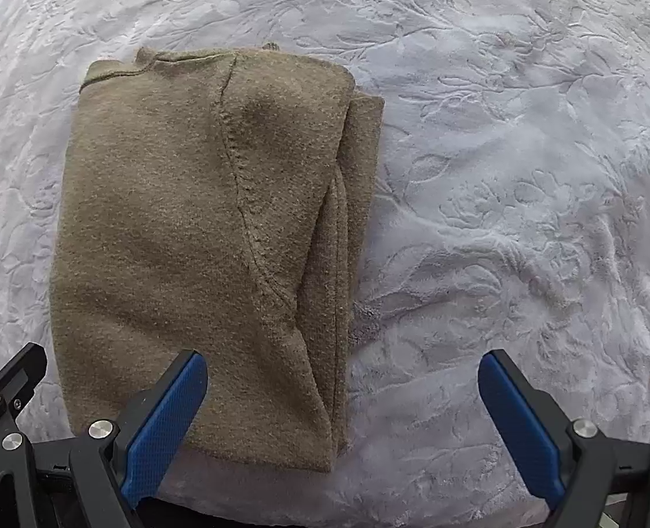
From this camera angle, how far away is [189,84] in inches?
8.51

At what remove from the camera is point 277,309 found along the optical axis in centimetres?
18.3

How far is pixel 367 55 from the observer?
25.1cm

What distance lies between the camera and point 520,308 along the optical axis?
0.220 m

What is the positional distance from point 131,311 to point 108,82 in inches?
7.58

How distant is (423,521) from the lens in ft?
0.705

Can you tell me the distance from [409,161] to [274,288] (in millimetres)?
133

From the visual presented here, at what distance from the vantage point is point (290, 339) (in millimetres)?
185

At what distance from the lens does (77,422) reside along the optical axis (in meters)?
0.188

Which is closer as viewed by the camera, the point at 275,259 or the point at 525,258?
the point at 275,259

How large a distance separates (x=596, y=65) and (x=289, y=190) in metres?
0.328

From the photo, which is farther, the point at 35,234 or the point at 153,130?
the point at 35,234

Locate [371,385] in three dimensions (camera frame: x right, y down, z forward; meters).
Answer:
(0.030, 0.079, 0.225)

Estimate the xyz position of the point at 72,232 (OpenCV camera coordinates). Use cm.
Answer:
(-16.2, -1.9, 18.8)

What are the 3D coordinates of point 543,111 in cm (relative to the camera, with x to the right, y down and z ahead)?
(17.6, -12.3, 23.3)

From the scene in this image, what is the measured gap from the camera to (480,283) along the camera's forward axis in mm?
226

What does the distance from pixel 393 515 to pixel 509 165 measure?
0.276 m

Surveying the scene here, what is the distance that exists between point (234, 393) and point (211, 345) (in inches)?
1.23

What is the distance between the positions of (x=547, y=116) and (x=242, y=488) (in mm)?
372

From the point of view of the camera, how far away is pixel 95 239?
18.9 centimetres
